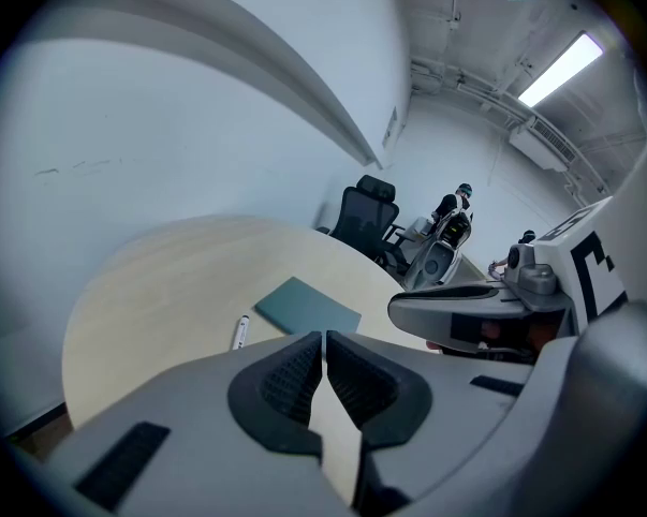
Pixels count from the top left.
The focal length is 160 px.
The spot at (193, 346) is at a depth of 22 cm.
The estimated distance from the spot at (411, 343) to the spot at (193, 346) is 53 cm.
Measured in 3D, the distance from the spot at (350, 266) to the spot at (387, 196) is 111 cm.
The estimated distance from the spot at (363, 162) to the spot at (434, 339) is 257 cm.
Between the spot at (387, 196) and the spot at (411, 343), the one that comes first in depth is the spot at (411, 343).
